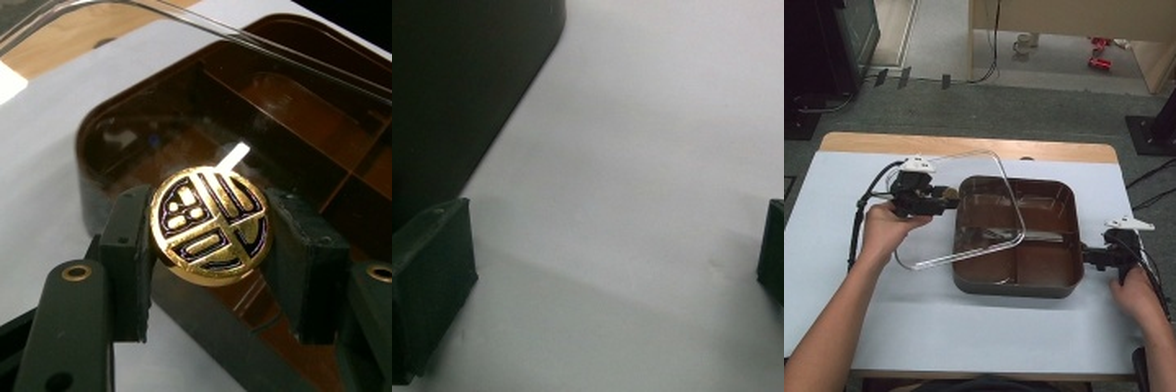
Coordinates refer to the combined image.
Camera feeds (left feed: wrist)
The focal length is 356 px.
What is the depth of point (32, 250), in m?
0.212
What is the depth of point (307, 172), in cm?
25.1
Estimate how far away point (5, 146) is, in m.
0.254
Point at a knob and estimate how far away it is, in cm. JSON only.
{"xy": [209, 224], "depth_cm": 8.9}
